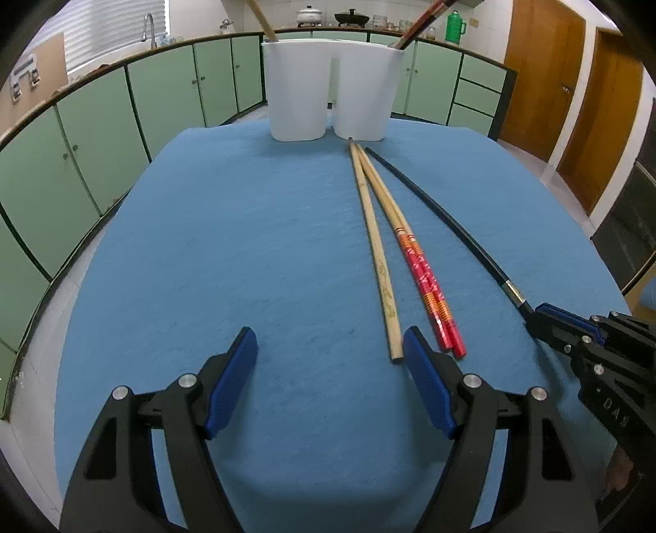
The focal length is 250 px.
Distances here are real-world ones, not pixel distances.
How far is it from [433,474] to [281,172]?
249 millimetres

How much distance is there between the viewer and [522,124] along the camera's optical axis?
1724mm

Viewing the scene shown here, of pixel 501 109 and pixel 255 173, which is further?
pixel 501 109

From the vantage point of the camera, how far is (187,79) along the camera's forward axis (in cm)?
102.4

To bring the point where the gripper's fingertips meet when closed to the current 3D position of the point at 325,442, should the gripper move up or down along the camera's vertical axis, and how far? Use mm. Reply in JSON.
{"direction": "down", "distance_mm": 42}

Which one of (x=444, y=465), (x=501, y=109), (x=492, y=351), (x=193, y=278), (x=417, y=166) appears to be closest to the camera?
(x=444, y=465)

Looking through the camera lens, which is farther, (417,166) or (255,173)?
(417,166)

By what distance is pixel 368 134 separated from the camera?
0.266 m

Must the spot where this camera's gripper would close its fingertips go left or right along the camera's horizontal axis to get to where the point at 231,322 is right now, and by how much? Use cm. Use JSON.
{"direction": "left", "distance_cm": 5.3}

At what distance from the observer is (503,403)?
6.3 cm

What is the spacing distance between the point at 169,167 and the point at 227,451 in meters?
0.293

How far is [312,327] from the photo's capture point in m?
0.129

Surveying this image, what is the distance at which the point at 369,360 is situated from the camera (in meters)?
0.118

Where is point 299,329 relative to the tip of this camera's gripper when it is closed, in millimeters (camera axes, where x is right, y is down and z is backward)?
(-15, -4, 2)

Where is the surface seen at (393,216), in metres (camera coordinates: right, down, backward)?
(0.047, -0.039, -0.177)

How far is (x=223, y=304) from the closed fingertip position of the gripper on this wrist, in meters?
0.063

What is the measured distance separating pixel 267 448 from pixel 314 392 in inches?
1.41

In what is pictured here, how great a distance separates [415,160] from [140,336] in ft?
0.973

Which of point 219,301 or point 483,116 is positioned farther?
point 483,116

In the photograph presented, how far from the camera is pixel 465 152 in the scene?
0.943 ft

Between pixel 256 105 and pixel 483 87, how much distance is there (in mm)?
1984

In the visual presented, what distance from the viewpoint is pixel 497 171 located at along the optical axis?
0.866ft

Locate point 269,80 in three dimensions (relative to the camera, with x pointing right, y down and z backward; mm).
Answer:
(-62, -194, -200)

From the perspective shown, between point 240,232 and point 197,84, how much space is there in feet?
5.596

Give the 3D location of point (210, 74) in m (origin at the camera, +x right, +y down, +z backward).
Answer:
(-0.812, -1.325, -1.189)

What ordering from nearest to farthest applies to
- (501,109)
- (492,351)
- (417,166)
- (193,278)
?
1. (492,351)
2. (193,278)
3. (417,166)
4. (501,109)

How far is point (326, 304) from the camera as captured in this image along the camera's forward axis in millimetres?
138
